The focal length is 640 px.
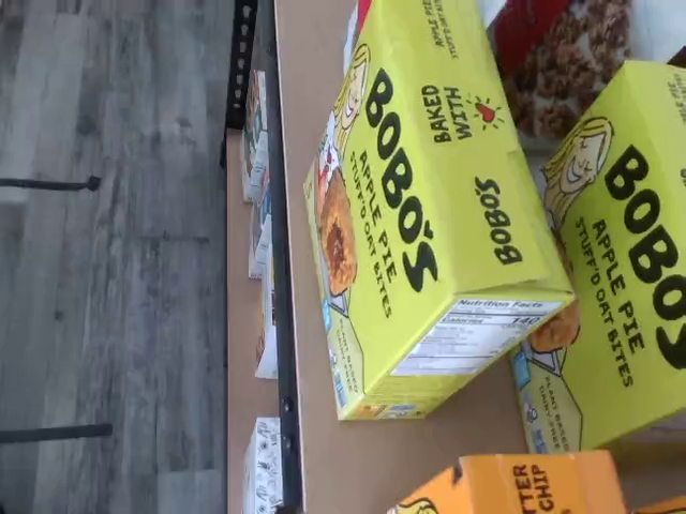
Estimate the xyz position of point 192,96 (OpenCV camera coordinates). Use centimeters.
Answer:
(-33.6, -36.2, 136.7)

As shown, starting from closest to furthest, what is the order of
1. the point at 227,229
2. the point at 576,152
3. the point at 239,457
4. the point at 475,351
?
1. the point at 475,351
2. the point at 576,152
3. the point at 239,457
4. the point at 227,229

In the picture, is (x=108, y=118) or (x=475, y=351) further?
(x=108, y=118)

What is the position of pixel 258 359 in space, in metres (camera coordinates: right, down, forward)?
(-0.138, 0.133, 0.952)

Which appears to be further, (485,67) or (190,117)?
(190,117)

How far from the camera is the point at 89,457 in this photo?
0.96 m

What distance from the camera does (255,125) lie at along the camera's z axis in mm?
1039

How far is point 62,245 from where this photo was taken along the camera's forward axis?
3.707ft

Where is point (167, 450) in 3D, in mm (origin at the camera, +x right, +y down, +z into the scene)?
(-281, 277, 992)

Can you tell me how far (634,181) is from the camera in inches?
11.14

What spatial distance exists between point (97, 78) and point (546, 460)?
1367 millimetres

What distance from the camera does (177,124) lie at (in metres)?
1.32

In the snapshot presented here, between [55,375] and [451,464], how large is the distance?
85.2cm

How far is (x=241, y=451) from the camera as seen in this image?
93.7cm

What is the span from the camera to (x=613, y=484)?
0.622ft

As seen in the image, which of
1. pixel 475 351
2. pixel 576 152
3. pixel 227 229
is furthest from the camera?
pixel 227 229

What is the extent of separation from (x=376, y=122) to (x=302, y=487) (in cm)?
18.1

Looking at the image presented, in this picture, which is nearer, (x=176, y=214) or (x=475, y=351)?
(x=475, y=351)

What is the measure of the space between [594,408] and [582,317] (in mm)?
42

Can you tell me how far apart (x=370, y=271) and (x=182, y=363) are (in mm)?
842

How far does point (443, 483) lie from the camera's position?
202 mm

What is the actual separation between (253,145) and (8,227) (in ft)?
1.51

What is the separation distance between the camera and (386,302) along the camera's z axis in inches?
10.63
